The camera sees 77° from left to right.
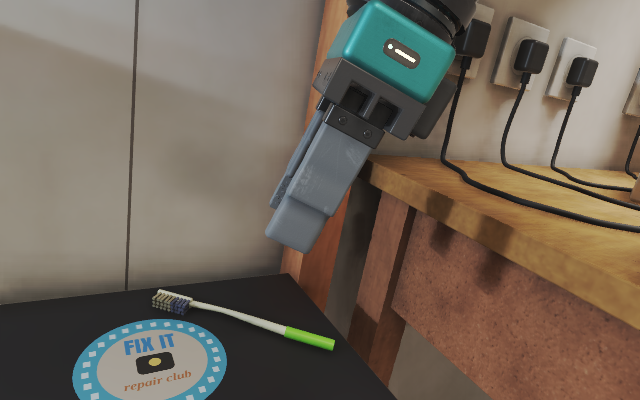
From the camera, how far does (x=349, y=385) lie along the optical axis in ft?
1.02

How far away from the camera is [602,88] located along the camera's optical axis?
26.97 inches

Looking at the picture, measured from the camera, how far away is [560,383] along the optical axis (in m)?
0.29

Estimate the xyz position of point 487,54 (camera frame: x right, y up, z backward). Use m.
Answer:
(0.218, 0.190, -0.527)

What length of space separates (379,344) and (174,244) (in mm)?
253

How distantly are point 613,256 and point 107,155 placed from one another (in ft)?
1.31

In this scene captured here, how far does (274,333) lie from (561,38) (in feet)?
1.89

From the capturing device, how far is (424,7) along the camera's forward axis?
0.20 meters

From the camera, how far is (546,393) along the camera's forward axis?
301mm

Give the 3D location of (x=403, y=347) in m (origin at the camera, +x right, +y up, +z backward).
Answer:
(0.138, -0.244, -0.669)

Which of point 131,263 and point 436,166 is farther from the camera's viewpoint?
point 436,166

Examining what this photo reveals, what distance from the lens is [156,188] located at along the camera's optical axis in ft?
1.25

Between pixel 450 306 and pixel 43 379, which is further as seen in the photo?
pixel 450 306

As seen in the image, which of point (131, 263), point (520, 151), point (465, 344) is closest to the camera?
point (465, 344)

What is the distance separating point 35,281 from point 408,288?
35.2 centimetres

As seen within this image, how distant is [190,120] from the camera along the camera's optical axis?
1.224 feet

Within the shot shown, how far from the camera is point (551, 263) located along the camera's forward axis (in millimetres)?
278

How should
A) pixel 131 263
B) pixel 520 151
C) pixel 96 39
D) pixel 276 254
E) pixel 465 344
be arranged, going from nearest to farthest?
pixel 96 39 < pixel 465 344 < pixel 131 263 < pixel 276 254 < pixel 520 151

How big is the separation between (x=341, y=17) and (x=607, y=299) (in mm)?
303

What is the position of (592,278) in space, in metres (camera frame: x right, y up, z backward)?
(0.172, -0.050, -0.256)

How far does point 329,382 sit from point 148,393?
0.423ft

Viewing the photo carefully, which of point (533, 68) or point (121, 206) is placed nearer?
point (121, 206)

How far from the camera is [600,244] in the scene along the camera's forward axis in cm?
30.0
